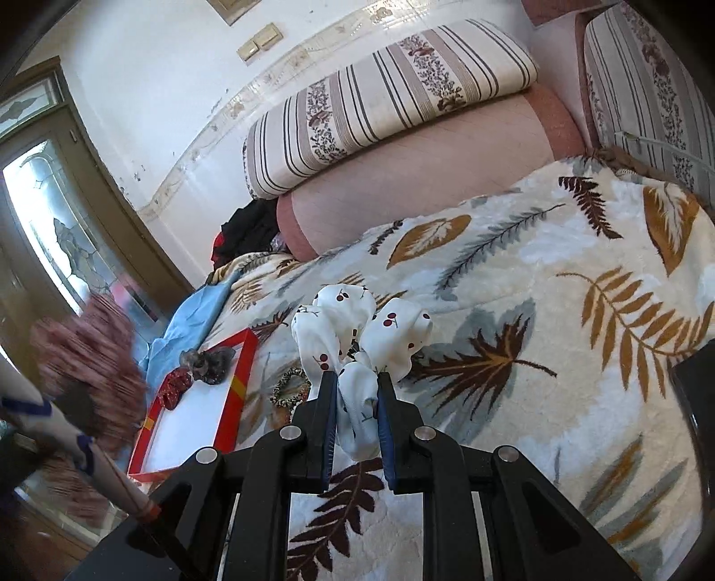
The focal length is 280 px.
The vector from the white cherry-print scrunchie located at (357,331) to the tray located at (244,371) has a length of 0.312 meters.
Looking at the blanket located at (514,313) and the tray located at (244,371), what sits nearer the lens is the blanket.
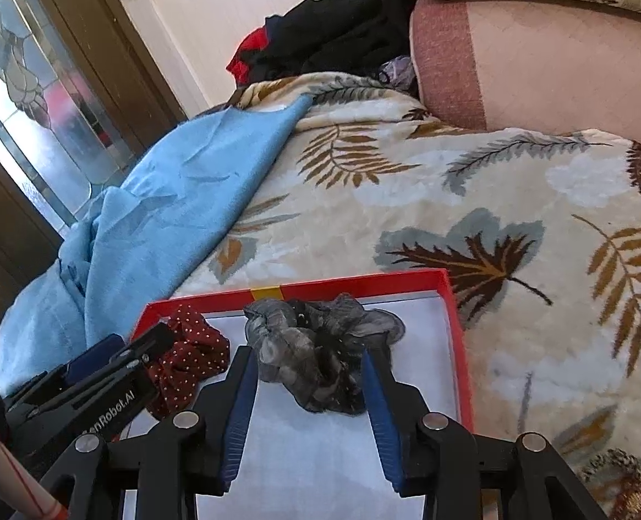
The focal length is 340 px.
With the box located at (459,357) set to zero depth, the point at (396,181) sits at 0.174 meters.
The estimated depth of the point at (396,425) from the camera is 0.077 meters.
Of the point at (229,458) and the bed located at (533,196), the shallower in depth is the point at (229,458).
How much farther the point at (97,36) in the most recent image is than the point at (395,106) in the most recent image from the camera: 0.249 meters.
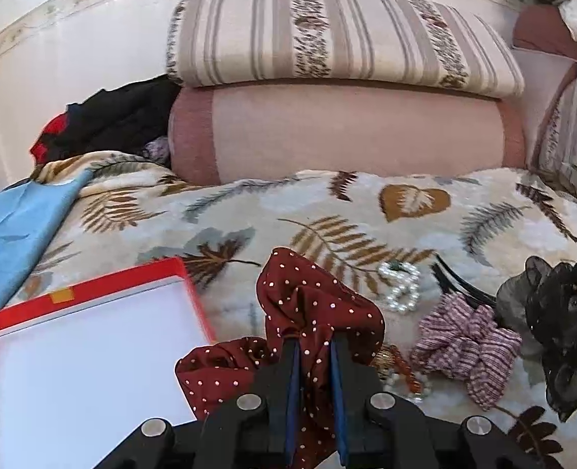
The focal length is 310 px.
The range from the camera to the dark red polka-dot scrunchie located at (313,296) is 0.119 meters.
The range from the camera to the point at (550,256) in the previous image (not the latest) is 0.227 meters.
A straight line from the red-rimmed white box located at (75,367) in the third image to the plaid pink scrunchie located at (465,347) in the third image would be 0.313 meters long.
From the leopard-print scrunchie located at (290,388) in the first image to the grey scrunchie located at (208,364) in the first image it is 0.183 meters.
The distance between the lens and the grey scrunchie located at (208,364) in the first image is 0.409 meters.
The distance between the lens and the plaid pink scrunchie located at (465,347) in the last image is 0.190 meters.
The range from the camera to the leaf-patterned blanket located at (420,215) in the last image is 0.413 meters.
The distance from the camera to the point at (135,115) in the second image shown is 0.906 meters.
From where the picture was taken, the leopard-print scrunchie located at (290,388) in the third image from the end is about 0.329 meters away.
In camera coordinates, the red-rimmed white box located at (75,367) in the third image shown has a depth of 0.199 meters.
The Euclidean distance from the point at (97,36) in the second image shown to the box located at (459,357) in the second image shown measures 1.199 meters.
